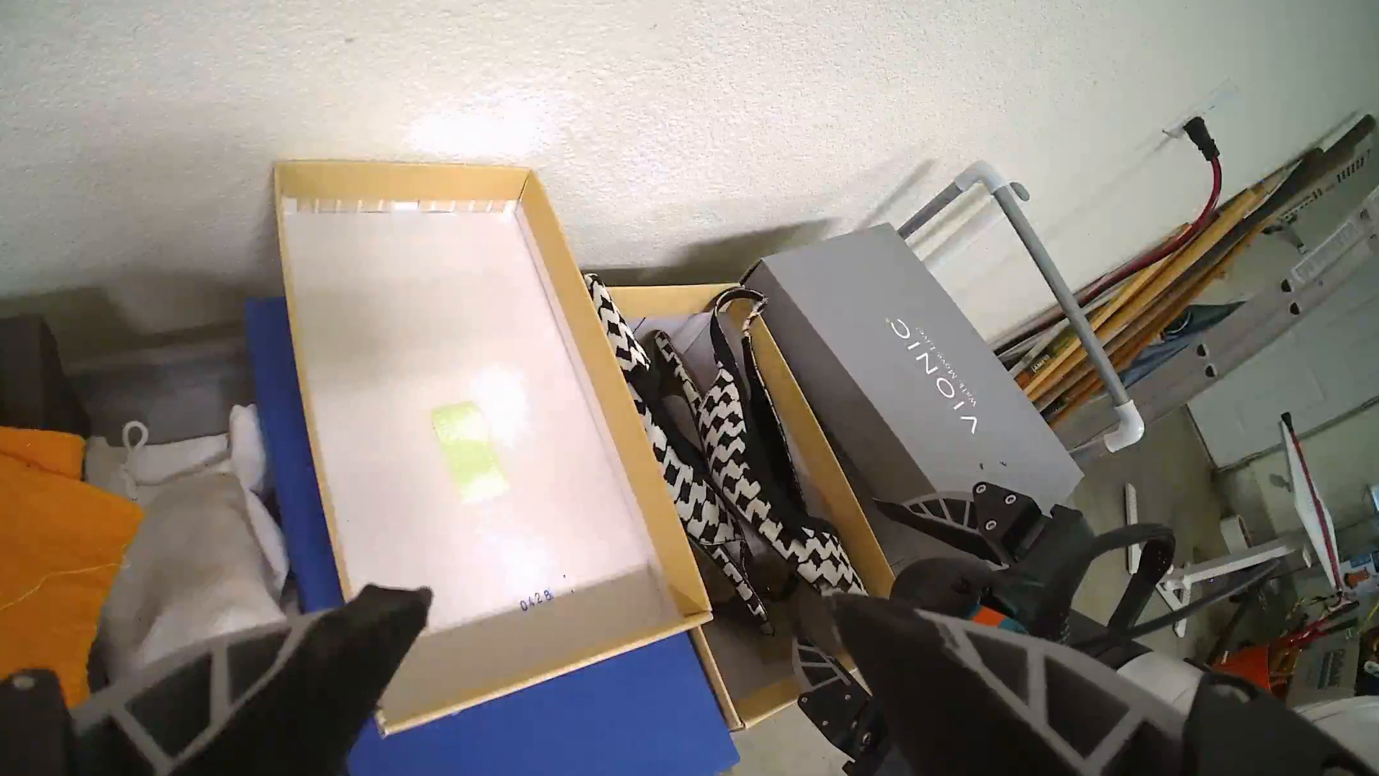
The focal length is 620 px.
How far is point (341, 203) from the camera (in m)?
0.337
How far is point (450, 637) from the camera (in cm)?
26.5
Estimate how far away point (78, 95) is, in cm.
21.5
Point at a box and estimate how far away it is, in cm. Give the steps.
Position in the image: (479, 443)
Edges: (313, 454), (618, 369)
Size in the image = sqrt((618 - 313)^2 + (454 - 369)^2) = 317 px
Actual size ≈ 15.6 cm
Depth = focal length * actual size / size in the image = 620 * 15.6 / 317 = 30.5 cm
